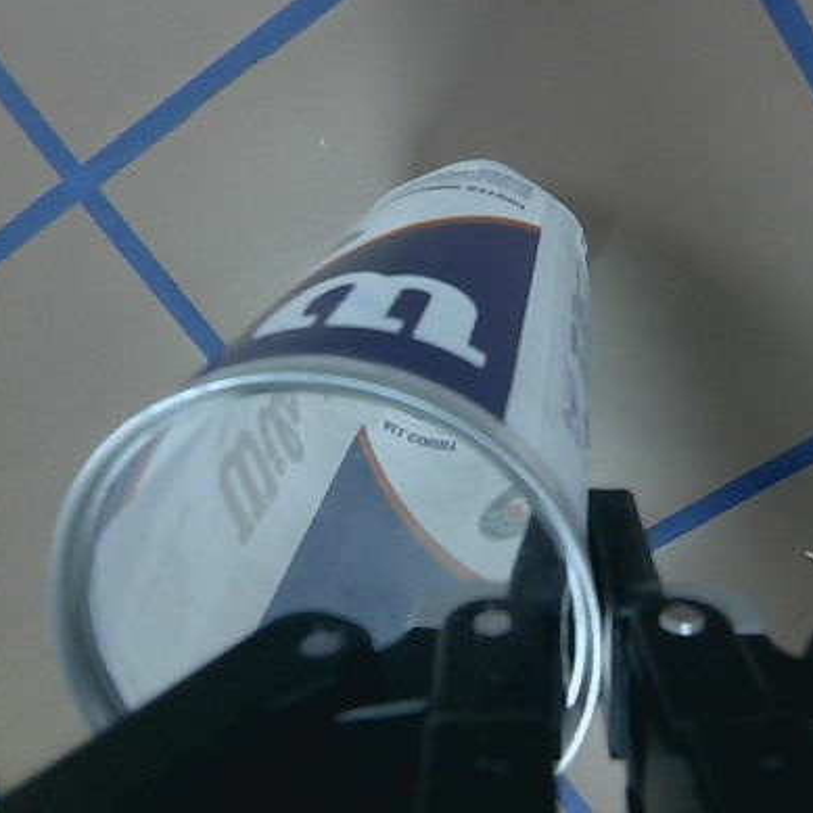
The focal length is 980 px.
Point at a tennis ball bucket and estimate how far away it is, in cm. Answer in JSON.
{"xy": [358, 467], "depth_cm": 22.5}
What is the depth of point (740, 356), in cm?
36.2
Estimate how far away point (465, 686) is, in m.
0.099
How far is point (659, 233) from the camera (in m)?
0.350
